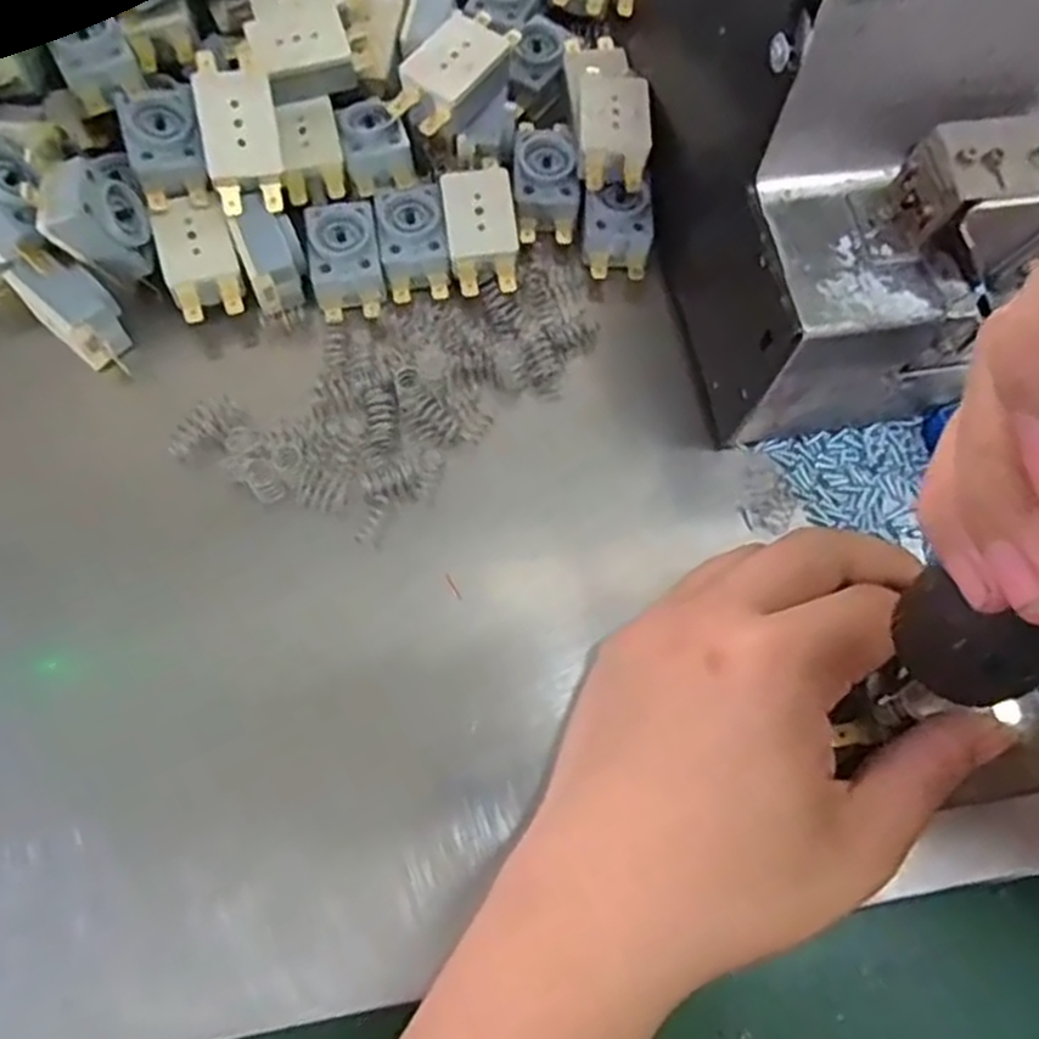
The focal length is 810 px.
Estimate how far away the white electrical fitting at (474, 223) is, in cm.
31.4
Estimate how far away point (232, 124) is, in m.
0.29
